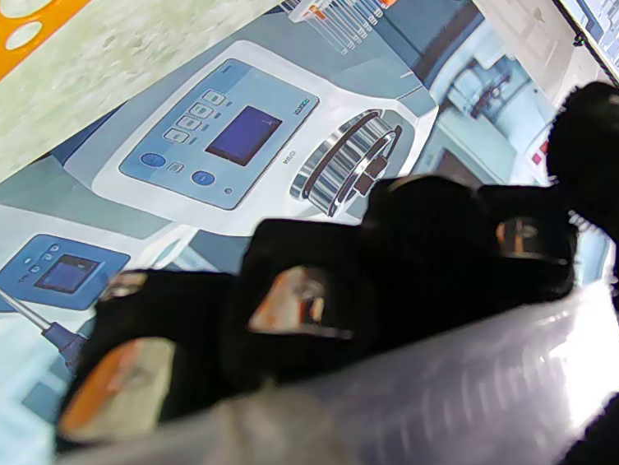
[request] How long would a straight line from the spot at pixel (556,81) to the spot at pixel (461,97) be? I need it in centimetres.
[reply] around 150 cm
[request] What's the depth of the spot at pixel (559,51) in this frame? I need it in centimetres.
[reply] around 235 cm
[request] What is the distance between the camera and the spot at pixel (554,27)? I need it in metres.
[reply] around 2.41 m
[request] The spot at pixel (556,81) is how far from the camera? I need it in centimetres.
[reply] around 224 cm
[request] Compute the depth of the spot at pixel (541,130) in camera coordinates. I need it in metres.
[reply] around 1.22 m
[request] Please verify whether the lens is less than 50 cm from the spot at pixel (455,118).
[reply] nope
